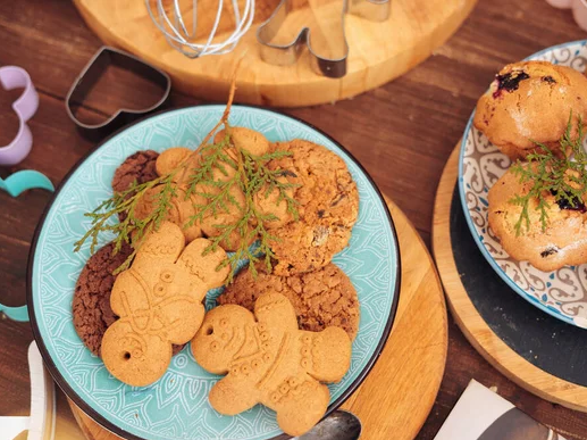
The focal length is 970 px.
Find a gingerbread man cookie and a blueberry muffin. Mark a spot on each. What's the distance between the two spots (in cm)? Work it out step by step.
Gingerbread man cookie: pixel (159, 304), depth: about 53.6 cm
Blueberry muffin: pixel (533, 107), depth: about 58.0 cm
Difference across the image: about 24.5 cm
Depth difference = 58.0 - 53.6 = 4.4 cm
Distance = sqrt(difference across the image^2 + depth difference^2) = sqrt(24.5^2 + 4.4^2) = 24.9 cm
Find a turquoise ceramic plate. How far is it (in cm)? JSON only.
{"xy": [184, 379], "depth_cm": 56.0}
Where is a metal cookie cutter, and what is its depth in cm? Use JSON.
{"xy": [97, 74], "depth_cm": 66.4}
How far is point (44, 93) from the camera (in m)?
0.67
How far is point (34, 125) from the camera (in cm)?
66.3
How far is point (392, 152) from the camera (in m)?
0.66
